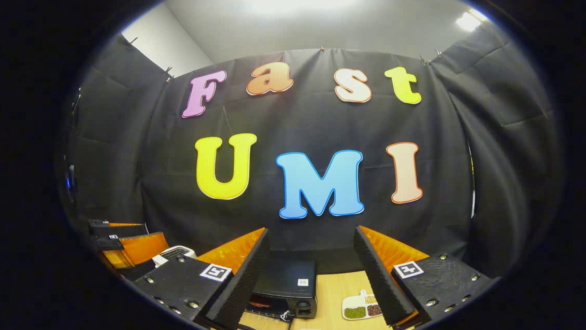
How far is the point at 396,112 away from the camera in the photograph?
0.635 m

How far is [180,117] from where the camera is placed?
27.34 inches

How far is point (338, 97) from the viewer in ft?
2.238

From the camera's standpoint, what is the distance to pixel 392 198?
588mm

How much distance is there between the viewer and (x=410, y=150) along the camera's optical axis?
0.602m

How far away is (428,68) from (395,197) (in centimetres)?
98.1

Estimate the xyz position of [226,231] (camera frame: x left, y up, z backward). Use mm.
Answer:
(300, -331, -643)

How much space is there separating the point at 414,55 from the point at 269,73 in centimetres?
110.6

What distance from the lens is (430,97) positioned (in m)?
0.604

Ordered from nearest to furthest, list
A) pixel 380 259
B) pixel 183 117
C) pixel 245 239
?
pixel 380 259 < pixel 245 239 < pixel 183 117

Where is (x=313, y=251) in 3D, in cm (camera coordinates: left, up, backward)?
(-7.5, -40.7, -59.9)

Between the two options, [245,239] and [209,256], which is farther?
[245,239]

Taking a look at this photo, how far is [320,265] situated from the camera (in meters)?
0.584

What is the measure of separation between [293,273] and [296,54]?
3.754 ft

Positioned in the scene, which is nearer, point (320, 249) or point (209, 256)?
point (209, 256)

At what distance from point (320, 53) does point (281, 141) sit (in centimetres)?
65.0

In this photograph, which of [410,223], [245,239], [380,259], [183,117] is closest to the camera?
[380,259]

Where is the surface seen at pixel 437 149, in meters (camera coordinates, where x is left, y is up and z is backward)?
(-0.687, 0.081, -0.566)

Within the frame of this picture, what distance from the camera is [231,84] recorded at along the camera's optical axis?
74.1 centimetres

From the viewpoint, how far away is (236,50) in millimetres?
1624

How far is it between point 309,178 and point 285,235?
28.4 centimetres

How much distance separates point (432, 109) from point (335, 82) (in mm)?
553

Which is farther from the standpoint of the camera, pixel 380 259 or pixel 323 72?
pixel 323 72
